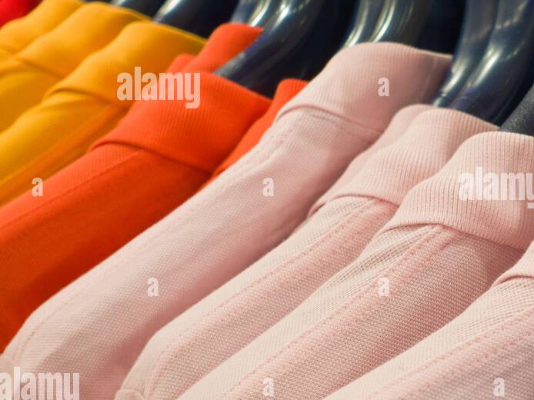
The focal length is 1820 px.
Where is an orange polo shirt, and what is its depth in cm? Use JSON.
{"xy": [261, 121], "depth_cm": 92.0}
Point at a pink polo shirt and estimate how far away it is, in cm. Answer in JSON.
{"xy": [491, 359], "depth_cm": 68.2}
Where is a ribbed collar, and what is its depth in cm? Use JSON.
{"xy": [519, 191], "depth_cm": 75.4}
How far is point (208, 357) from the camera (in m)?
0.771
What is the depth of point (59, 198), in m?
0.900
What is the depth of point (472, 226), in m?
0.742
